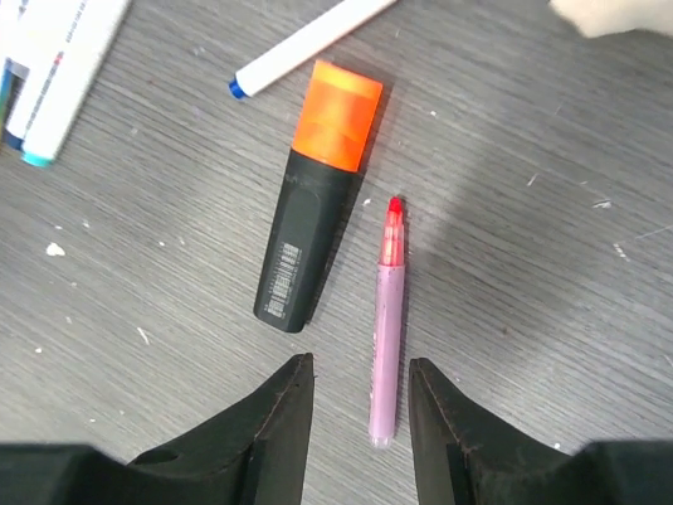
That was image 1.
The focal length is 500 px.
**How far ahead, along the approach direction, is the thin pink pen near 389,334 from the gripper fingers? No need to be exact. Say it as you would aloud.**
four centimetres

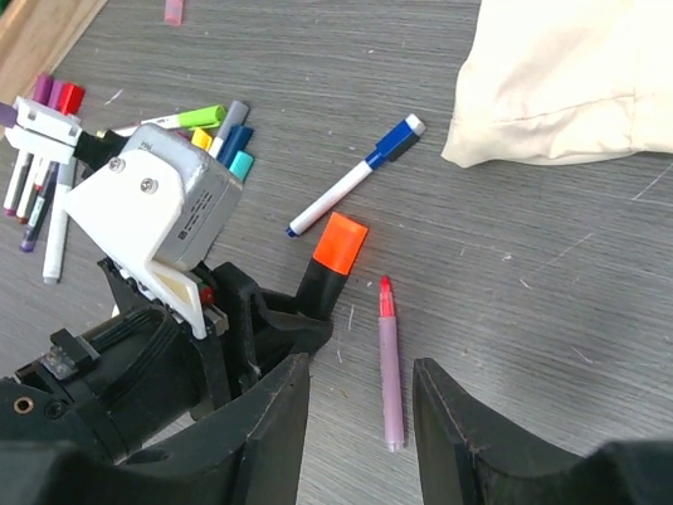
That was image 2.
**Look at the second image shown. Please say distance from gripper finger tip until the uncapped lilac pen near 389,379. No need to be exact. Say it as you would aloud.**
fifteen centimetres

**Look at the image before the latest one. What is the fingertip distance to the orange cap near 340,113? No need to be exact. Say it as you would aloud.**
nine centimetres

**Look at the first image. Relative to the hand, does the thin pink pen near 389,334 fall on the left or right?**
right

